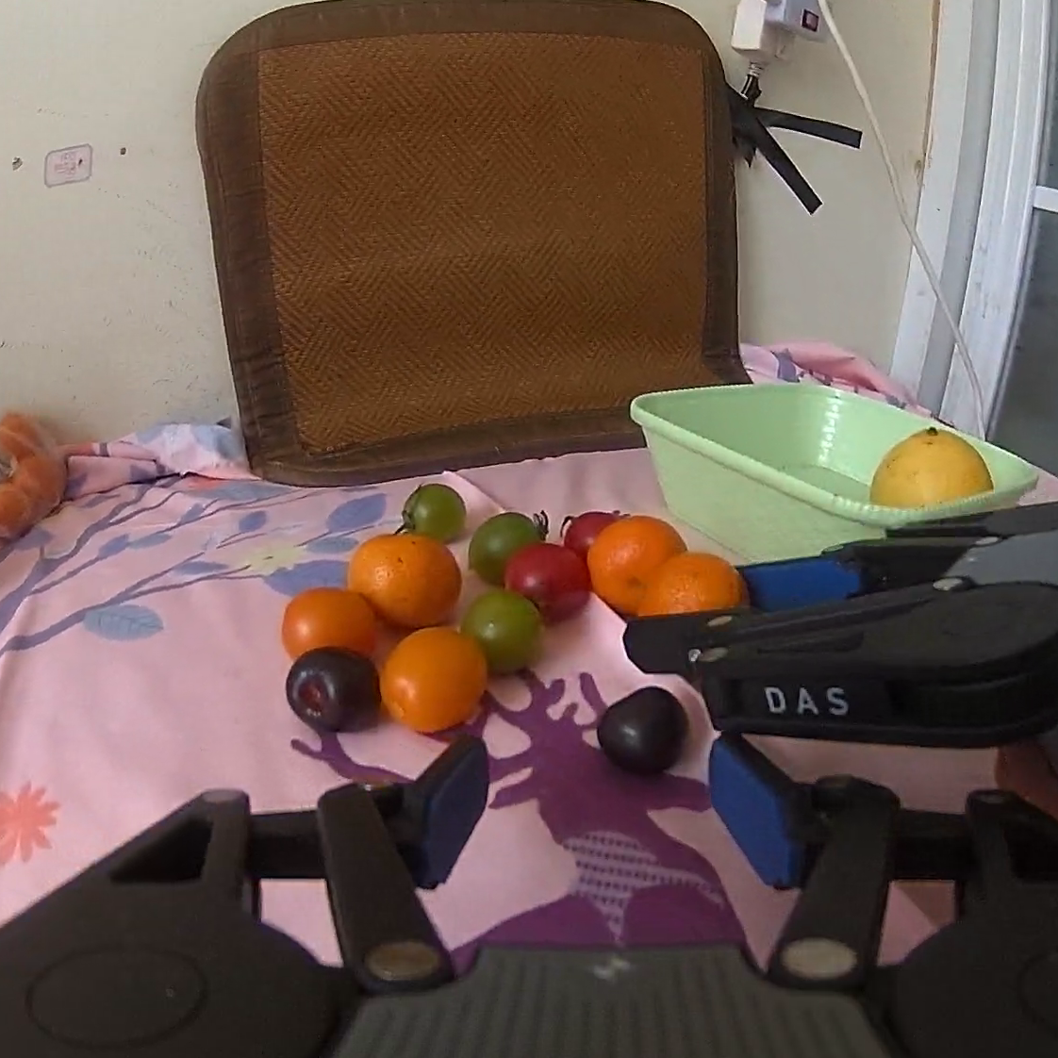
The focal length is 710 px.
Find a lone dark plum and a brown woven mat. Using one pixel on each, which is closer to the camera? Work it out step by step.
Lone dark plum: at (641, 728), depth ~ 19.4 cm
Brown woven mat: at (480, 220), depth ~ 42.2 cm
Compare the depths: 19.4 < 42.2
Closer to the camera: lone dark plum
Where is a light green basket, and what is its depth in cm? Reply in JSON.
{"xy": [743, 465], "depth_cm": 27.8}
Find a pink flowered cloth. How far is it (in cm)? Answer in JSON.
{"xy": [74, 692], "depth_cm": 19.7}
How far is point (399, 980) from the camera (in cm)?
5.5
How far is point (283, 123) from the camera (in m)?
0.329
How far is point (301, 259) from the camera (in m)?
0.383
